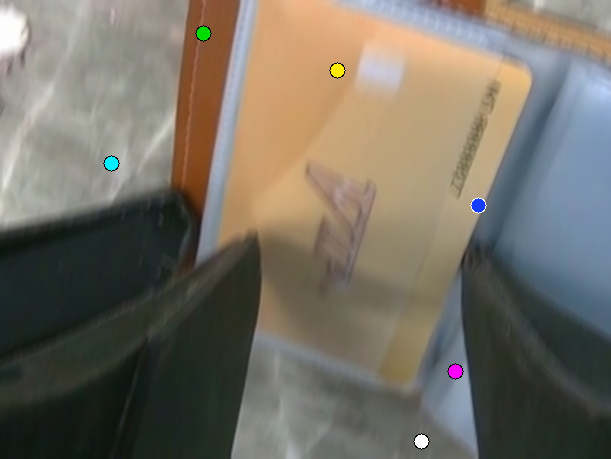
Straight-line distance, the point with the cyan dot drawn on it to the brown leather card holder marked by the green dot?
Around 48 millimeters.
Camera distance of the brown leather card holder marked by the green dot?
Roughly 148 millimeters.
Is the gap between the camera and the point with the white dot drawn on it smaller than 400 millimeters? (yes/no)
Yes.
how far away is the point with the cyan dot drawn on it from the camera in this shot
179 millimeters from the camera.
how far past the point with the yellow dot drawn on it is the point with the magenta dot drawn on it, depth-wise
By about 26 millimeters.
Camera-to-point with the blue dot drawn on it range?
It's roughly 134 millimeters from the lens.
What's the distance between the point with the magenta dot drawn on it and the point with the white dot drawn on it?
About 43 millimeters, straight-line.
